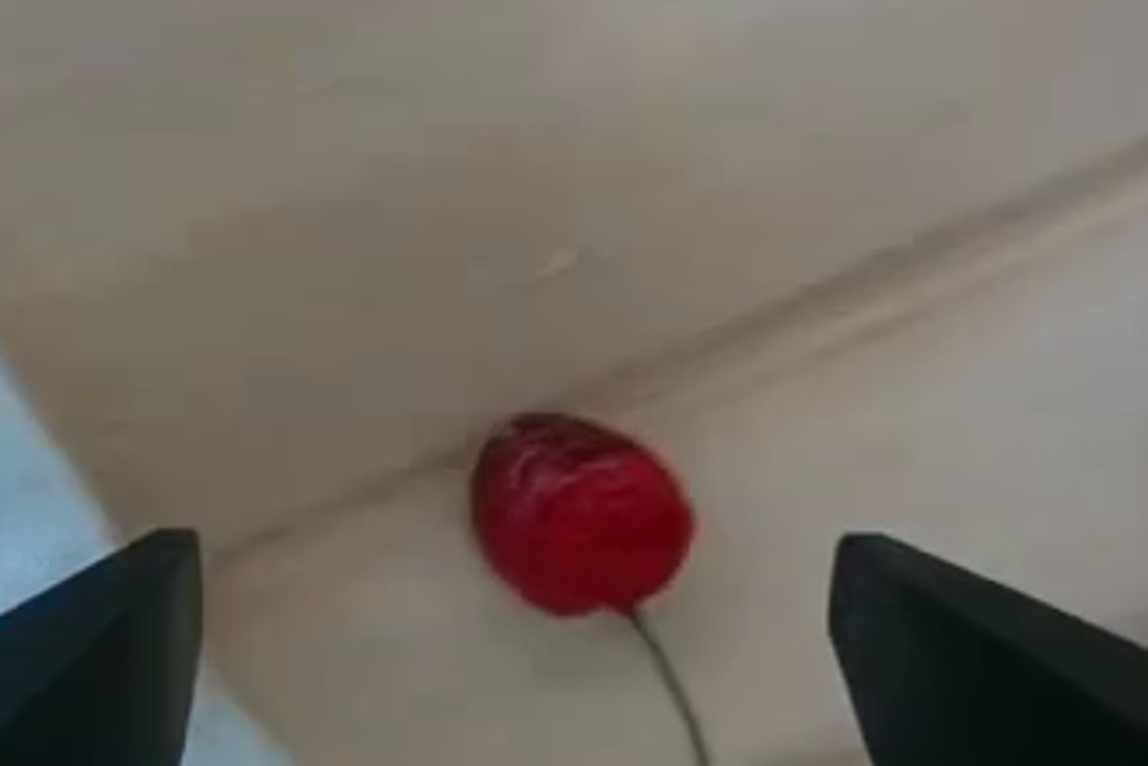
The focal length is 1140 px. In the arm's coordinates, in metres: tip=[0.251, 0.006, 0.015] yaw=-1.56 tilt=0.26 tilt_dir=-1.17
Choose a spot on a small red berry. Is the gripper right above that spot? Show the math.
Small red berry: at (582, 512)
Going straight down, the gripper lands at: (504, 554)
Offset right in the image ~ 0.007 m
Offset up in the image ~ 0.005 m
Image right, in the arm's axes = (cos(yaw), sin(yaw)) = (cos(-1.56), sin(-1.56)) = (0.011, -1.000)
Image up, in the arm's axes = (-sin(yaw), cos(yaw)) = (1.000, 0.011)
Move = offset right * image right + offset up * image up = 0.007 * (0.011, -1.000) + 0.005 * (1.000, 0.011) = (0.005, -0.007) m
Target = tip + move = (0.251, 0.006) + (0.005, -0.007) = (0.256, -0.001) m
Distance to move = sqrt(0.005**2 + (-0.007)**2) = 0.009 m
Lined up (within 0.02 m)? 0.009 < 0.02, so yes
